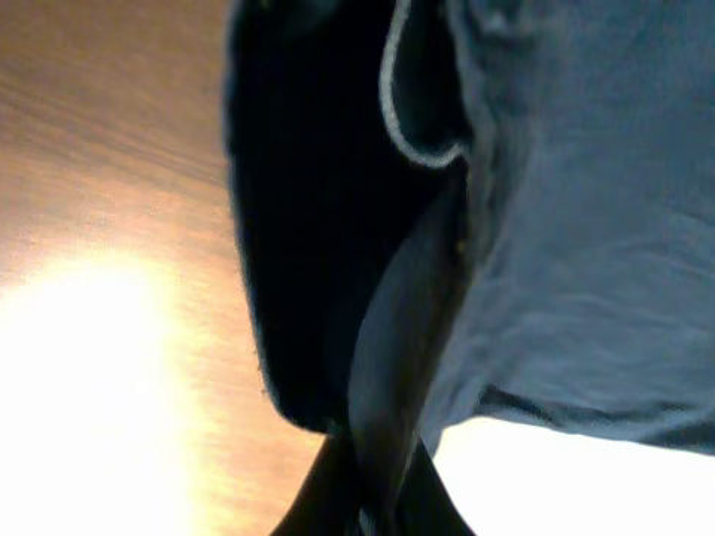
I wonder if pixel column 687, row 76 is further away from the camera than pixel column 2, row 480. No
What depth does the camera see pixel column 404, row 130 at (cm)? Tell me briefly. 29.7 cm or so.
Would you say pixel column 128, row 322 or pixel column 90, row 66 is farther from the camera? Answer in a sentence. Pixel column 128, row 322 is more distant.
